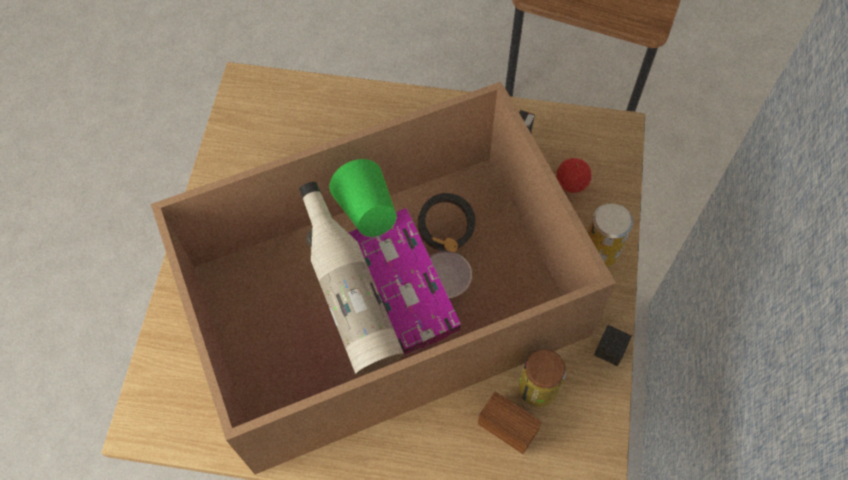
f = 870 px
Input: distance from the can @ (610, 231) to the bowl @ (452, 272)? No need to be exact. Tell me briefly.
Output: approx 0.3 m
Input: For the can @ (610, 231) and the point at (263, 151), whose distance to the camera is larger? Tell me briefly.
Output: The point at (263, 151) is further.
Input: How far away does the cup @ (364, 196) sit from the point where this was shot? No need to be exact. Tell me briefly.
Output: Close to 1.3 m.
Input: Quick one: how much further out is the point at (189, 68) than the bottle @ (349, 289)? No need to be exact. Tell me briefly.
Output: by 1.6 m
